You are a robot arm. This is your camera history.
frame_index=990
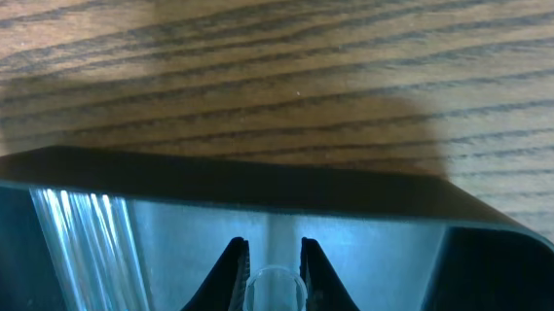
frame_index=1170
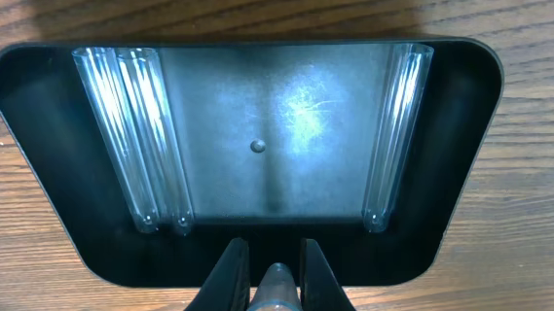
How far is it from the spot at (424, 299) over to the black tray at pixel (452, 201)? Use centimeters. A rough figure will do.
15 centimetres
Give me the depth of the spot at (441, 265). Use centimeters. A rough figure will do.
23 centimetres
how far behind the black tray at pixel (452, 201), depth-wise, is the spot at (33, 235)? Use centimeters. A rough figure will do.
7 centimetres
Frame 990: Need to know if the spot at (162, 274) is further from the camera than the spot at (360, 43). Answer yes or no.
yes
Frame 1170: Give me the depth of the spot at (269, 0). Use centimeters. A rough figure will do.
14 centimetres
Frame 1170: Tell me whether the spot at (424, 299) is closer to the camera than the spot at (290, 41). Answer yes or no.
no
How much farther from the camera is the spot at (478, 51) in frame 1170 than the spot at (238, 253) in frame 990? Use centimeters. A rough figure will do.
3 centimetres
